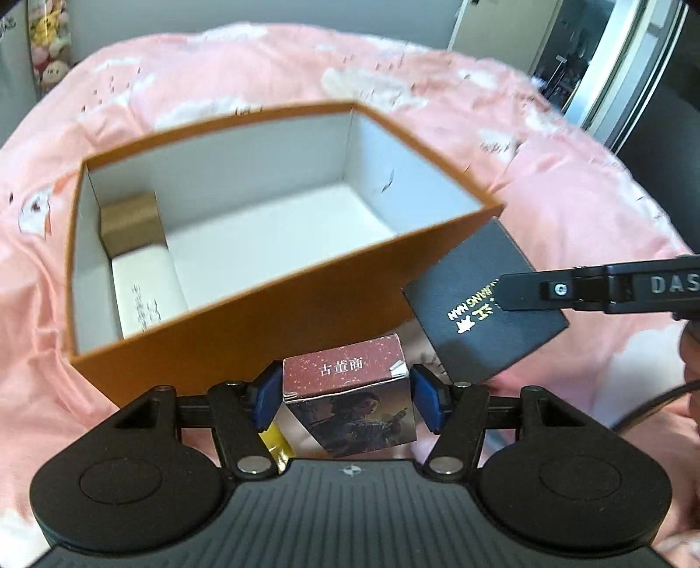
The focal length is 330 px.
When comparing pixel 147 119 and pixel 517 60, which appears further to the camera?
pixel 517 60

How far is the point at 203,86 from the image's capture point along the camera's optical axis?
0.391 metres

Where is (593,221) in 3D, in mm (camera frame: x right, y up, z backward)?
(266, 77, -277)

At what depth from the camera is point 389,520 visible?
0.047m

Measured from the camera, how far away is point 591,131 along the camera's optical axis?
1.456m

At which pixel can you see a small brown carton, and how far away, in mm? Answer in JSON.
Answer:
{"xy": [131, 223], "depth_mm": 238}

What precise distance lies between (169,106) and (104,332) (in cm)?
38.4

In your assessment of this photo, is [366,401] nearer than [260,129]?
Yes

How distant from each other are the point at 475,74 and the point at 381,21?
3.504ft

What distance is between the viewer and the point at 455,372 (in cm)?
17.3

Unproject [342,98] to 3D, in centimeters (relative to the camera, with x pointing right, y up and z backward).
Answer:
(-1.4, 34.9, -51.6)

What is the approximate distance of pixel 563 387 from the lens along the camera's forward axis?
237 mm

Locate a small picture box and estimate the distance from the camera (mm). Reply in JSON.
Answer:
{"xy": [350, 393], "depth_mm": 125}

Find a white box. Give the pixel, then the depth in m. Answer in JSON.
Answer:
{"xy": [149, 293], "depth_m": 0.231}

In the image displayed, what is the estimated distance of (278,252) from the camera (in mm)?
322

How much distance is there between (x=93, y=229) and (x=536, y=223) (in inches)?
16.55

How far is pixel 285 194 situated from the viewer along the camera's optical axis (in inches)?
14.94

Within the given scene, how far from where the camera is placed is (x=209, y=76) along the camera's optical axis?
40.0 centimetres

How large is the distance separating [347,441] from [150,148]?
29.0 centimetres

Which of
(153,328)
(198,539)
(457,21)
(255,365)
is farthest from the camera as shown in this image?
(457,21)

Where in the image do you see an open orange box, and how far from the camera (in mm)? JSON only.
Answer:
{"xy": [244, 331], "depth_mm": 165}
